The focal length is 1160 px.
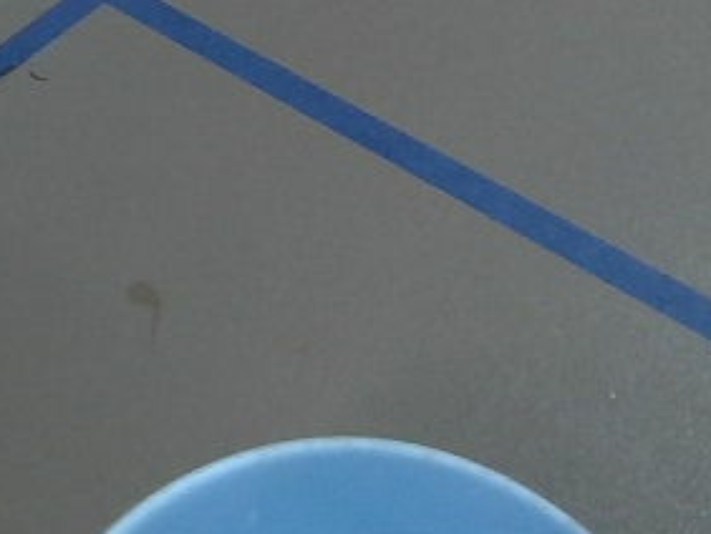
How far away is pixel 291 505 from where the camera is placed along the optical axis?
15.2 cm

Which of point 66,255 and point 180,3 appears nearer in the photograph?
point 66,255

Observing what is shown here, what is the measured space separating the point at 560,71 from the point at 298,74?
2.69 inches

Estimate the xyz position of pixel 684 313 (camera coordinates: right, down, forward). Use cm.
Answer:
(7.1, 1.0, 26.4)

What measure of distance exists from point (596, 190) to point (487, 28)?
0.060 m

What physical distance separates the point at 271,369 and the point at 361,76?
0.092 metres

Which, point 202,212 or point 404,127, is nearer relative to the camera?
point 202,212

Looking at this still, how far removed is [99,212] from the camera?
0.271m

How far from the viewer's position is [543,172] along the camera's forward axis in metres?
0.286

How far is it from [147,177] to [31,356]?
2.18 inches

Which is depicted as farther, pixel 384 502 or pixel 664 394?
pixel 664 394

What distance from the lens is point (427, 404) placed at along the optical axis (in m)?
0.246

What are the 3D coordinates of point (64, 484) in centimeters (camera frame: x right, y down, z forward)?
(-5.8, 4.3, 23.0)

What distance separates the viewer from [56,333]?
9.86 inches

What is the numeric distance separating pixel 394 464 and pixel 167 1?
0.204 metres

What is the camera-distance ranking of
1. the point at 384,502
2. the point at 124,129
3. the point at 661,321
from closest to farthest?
the point at 384,502
the point at 661,321
the point at 124,129

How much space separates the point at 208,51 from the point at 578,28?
0.329 feet

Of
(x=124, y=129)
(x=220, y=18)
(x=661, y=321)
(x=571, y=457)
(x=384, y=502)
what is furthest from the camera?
(x=220, y=18)

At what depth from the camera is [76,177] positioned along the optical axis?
0.278 metres

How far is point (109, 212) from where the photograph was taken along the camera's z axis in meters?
0.271

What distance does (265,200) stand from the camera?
277 mm

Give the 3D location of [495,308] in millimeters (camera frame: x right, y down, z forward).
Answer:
(30, 9, 262)

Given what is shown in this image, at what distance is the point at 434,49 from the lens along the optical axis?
1.020 ft
